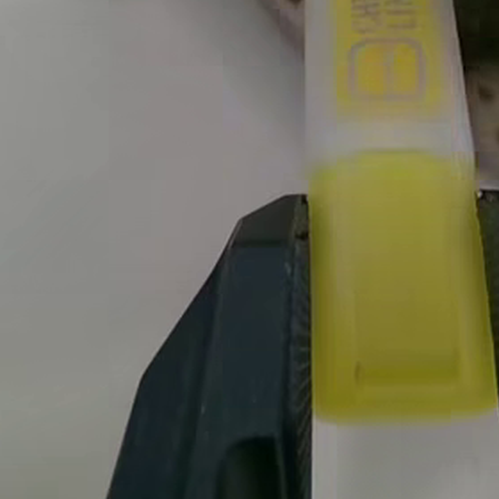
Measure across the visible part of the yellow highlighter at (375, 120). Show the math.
Real span ≈ 2.3 cm
Opposite edges: (306, 123), (466, 117)
Span in the image = √((466 − 306)² + (123 − 117)²) = 160 px
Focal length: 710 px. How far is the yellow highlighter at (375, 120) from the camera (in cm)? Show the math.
Depth = focal length × real span / span in the image = 710 × 2.3 / 160 = 10.2 cm
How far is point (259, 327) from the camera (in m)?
0.067
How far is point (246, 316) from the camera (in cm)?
6.8
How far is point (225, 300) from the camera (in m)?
0.069
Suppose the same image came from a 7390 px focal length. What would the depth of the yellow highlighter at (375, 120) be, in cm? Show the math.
Depth = focal length × real span / span in the image = 7390 × 2.3 / 160 = 106.2 cm
